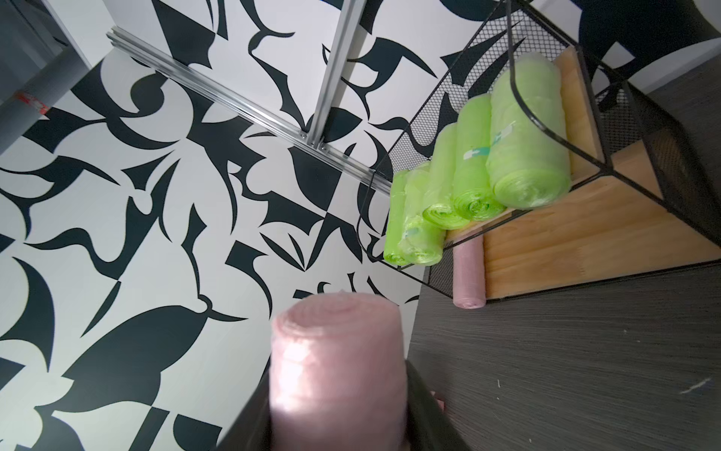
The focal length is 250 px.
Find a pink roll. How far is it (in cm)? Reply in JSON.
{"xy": [339, 389], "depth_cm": 6.5}
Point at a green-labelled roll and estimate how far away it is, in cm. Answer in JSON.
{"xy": [477, 205], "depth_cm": 25.3}
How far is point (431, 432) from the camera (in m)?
0.063
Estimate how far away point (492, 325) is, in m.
0.408
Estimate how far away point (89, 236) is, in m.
0.512
